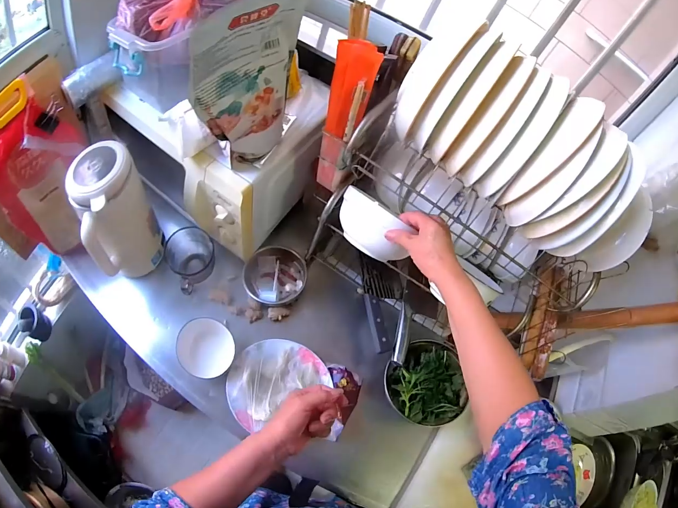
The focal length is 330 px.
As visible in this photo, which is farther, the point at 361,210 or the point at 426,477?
the point at 426,477

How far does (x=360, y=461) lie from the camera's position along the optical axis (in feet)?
2.01

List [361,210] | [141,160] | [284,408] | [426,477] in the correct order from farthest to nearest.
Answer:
1. [141,160]
2. [426,477]
3. [361,210]
4. [284,408]

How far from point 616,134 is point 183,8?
0.63 metres

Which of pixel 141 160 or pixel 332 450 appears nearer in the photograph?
pixel 332 450

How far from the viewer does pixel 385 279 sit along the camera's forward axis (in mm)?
699

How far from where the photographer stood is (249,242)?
2.039ft

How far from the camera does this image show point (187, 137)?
440mm

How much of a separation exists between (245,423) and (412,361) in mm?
341

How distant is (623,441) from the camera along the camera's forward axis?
0.68 meters

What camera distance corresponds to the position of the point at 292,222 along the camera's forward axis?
30.10 inches

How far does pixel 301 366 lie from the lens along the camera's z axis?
2.018 ft

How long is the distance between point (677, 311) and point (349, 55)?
0.71m

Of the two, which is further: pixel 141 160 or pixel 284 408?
pixel 141 160

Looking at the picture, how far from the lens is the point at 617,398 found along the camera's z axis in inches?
19.93

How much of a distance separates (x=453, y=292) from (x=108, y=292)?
0.77 m

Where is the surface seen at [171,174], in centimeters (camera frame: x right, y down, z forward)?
(-41.2, -18.1, 71.9)

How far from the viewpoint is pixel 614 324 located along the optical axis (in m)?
0.45

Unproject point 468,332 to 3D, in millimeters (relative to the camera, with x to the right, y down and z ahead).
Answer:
(145, 92, 353)

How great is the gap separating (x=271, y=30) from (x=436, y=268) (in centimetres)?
37.4

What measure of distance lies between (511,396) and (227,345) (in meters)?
0.48

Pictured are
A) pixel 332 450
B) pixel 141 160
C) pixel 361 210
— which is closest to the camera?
pixel 361 210

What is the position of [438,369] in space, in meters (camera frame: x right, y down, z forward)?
(0.183, 0.222, 0.588)
